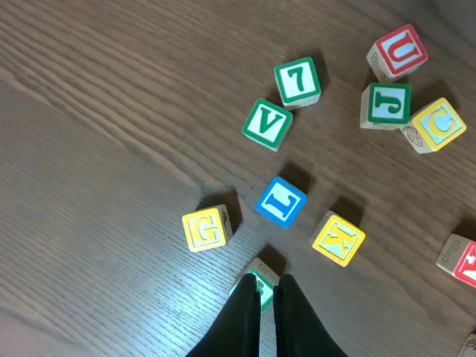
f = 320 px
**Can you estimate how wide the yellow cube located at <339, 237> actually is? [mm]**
32

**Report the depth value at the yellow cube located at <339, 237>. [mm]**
244

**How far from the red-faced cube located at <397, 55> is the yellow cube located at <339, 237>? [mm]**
143

